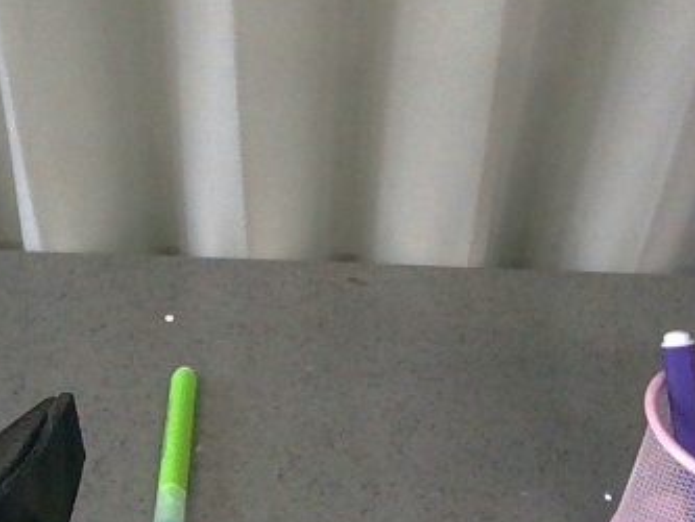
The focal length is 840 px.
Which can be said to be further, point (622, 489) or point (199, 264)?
point (199, 264)

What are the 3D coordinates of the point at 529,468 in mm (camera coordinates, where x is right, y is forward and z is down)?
(104, 481, 120)

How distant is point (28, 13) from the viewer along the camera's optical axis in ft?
1.776

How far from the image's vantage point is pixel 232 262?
2.145 ft

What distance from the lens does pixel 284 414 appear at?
0.508m

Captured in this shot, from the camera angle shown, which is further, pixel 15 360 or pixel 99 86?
pixel 99 86

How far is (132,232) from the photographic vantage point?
26.67 inches

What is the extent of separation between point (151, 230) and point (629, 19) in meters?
0.398

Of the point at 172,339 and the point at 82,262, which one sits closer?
the point at 172,339

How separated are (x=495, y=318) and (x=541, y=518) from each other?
0.186m

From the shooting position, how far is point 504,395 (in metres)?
0.535

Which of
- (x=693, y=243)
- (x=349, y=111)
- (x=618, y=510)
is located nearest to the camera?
(x=618, y=510)

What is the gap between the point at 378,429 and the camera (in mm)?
502

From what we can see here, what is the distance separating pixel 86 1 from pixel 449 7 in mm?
245

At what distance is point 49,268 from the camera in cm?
63.3

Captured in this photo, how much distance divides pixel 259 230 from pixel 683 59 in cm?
32.5

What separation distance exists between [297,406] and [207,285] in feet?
0.493

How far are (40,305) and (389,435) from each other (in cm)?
27.0

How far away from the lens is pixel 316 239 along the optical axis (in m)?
0.670

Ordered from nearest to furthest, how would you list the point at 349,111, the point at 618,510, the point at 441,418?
the point at 618,510
the point at 441,418
the point at 349,111

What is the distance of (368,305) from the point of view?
0.613 meters

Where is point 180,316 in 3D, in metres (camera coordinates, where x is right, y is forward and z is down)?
(-0.119, 0.589, 0.039)

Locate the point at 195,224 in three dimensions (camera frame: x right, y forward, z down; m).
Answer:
(-0.121, 0.658, -0.029)
